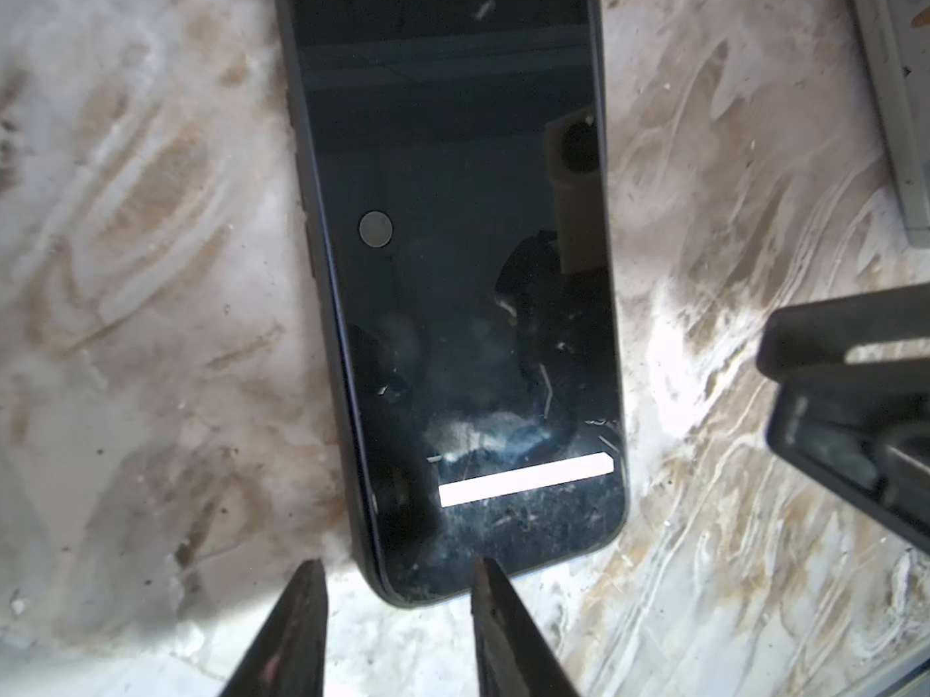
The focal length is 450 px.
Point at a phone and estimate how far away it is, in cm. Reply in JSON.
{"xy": [440, 22], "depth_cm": 9.8}
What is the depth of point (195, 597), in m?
0.11
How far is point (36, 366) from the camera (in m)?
0.09
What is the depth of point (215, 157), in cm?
9.7
